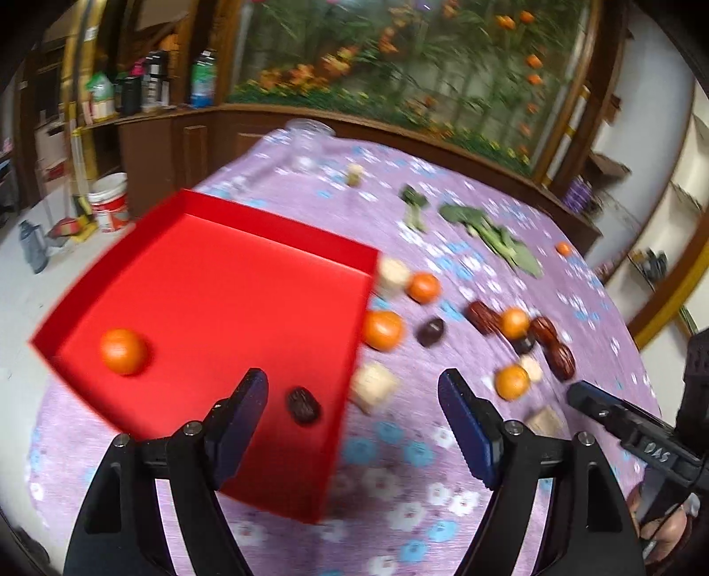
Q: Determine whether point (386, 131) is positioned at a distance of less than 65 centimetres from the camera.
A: Nope
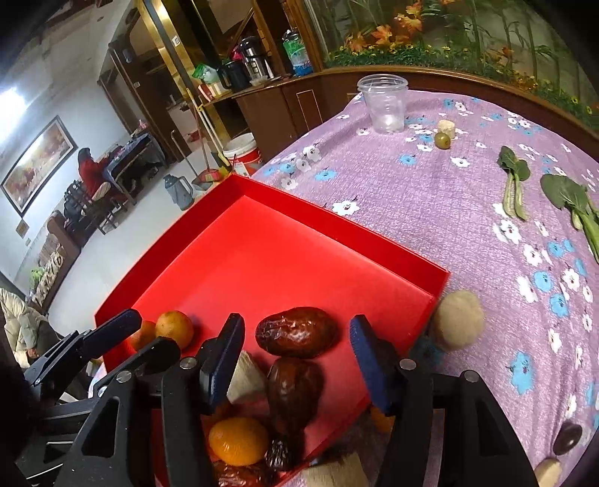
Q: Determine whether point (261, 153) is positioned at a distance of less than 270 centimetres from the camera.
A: Yep
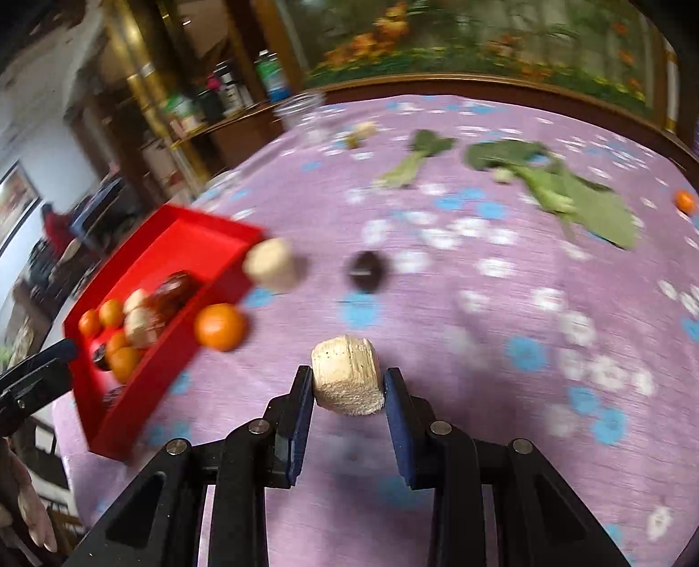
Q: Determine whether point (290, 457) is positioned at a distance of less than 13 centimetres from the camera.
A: Yep
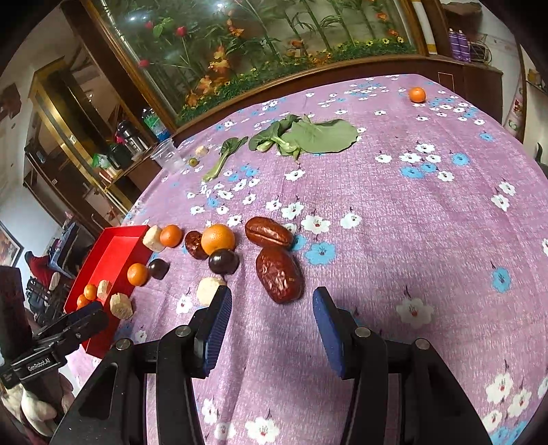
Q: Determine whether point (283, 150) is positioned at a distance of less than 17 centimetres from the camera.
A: Nope
